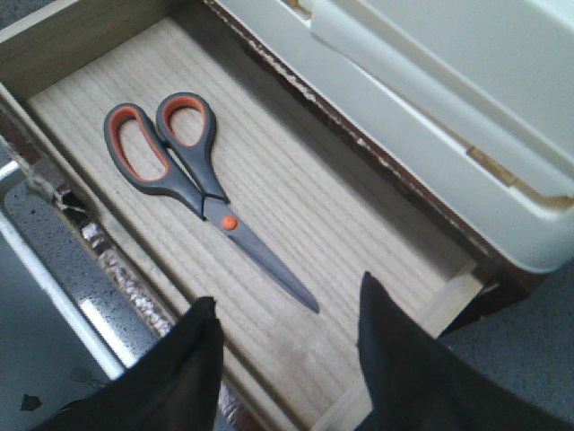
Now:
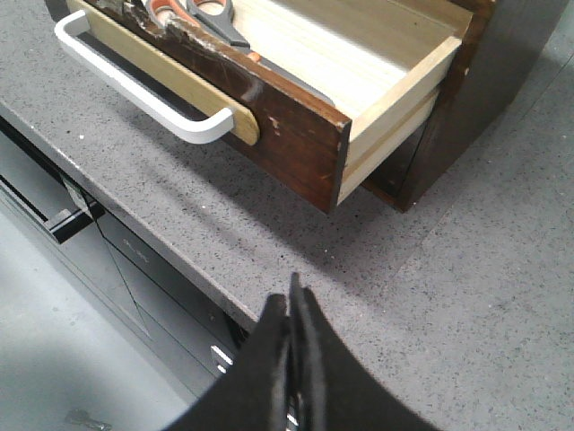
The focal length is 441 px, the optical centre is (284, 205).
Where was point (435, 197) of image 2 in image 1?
hidden
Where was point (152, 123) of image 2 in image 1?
hidden
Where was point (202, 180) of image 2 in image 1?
hidden
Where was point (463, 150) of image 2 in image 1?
hidden
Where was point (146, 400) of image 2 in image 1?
hidden
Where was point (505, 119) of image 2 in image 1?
hidden
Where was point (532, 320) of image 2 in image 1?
out of view
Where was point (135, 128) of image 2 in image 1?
hidden
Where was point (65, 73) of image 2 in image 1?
hidden
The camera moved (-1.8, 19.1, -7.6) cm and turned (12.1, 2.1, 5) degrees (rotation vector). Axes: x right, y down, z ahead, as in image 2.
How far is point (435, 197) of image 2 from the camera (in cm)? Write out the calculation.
Same point in image 1: hidden, so can't triangulate
Estimated depth ≈ 43.7 cm
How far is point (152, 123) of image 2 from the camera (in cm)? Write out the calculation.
Same point in image 1: hidden, so can't triangulate
Estimated depth ≈ 48.0 cm
